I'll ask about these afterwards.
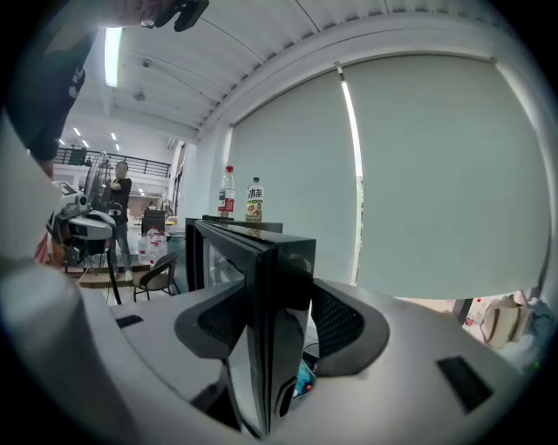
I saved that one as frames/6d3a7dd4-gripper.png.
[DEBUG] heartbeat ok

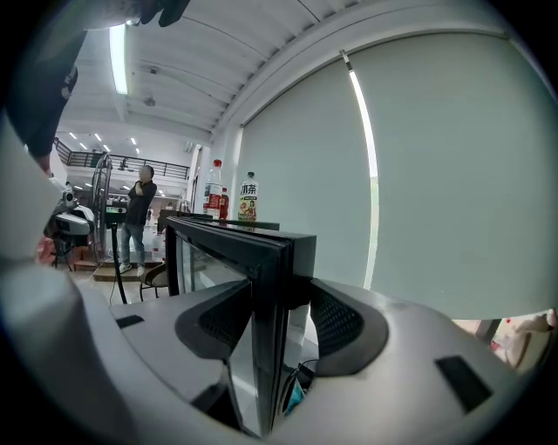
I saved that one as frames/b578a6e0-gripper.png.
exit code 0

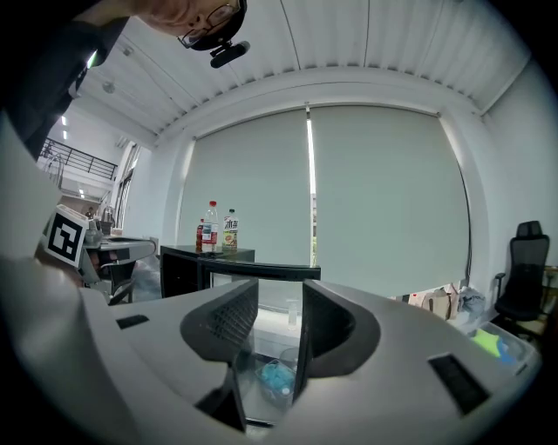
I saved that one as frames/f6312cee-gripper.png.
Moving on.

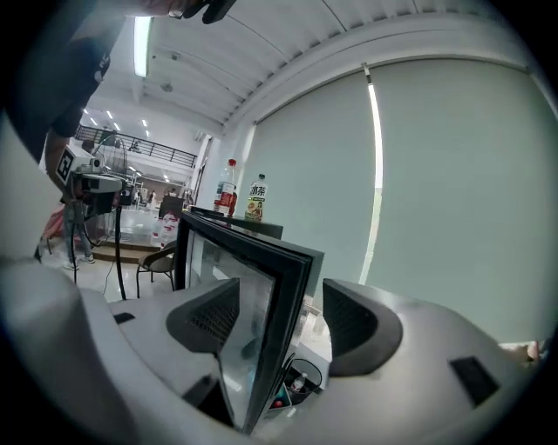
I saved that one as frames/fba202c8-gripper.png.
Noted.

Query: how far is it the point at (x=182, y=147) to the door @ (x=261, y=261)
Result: about 27.0 ft
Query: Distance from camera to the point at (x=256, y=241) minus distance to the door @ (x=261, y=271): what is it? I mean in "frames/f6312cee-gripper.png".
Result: about 2.7 ft
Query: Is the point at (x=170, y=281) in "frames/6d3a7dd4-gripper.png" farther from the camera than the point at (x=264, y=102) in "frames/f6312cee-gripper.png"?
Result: no
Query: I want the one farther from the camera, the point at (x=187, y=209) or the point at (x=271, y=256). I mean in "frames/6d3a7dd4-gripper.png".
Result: the point at (x=187, y=209)
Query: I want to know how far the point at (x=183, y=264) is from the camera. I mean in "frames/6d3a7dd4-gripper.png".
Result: about 4.6 ft
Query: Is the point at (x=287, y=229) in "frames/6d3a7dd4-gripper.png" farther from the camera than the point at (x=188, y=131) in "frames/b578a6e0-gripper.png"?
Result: no
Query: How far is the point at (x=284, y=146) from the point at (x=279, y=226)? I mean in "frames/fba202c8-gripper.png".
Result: about 3.5 ft
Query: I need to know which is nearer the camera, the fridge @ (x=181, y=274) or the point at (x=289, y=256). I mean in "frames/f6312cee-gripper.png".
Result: the fridge @ (x=181, y=274)
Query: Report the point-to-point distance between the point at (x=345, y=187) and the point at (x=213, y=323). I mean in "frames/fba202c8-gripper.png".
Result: about 3.0 ft
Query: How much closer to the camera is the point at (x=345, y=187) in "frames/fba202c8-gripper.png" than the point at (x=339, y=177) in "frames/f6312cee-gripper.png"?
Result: 0.8 ft
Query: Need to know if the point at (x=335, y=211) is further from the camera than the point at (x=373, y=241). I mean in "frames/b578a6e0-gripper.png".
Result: yes
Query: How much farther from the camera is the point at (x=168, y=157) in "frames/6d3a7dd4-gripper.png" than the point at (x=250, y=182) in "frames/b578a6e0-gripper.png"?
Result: 15.1 ft
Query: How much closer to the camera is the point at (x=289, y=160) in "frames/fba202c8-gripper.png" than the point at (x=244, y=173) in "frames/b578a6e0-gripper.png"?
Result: 1.6 ft
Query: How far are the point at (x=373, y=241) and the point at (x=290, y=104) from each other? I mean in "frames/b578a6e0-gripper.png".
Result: about 4.8 ft
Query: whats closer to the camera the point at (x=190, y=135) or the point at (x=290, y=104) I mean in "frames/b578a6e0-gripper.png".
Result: the point at (x=290, y=104)
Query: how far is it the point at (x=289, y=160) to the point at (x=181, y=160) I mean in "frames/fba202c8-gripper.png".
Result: about 23.7 ft
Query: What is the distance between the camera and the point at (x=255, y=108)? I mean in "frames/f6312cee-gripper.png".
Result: about 4.4 ft
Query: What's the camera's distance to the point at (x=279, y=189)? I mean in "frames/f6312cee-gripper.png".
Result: about 3.9 ft
